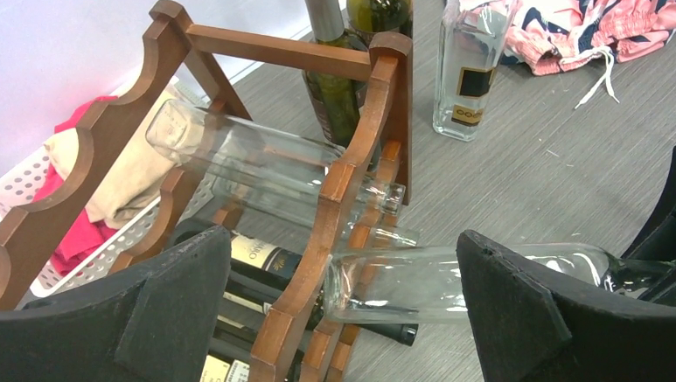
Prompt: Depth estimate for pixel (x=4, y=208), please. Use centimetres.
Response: I'd say 52.0 centimetres.

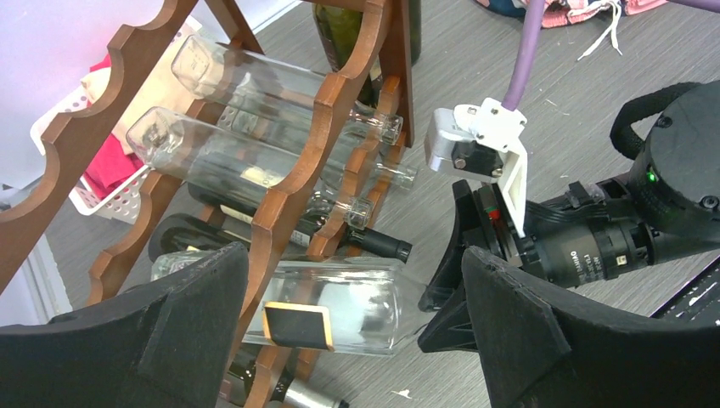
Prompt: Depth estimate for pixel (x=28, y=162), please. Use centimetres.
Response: I'd say 60.9 centimetres.

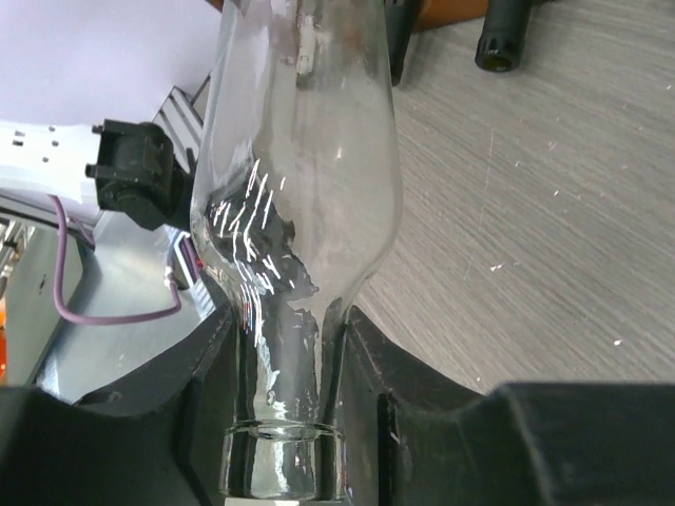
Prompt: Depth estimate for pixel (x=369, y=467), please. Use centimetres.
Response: I'd say 8.5 centimetres.

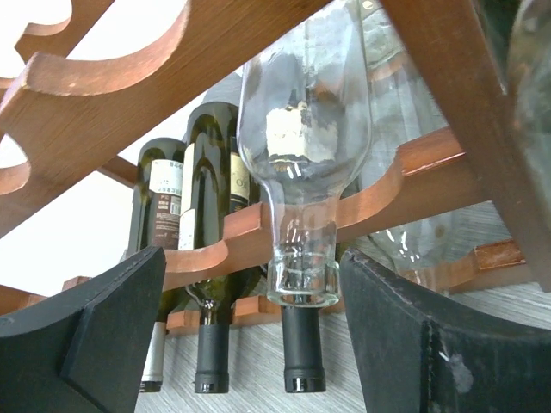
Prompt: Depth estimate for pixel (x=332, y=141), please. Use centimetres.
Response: I'd say 15.4 centimetres.

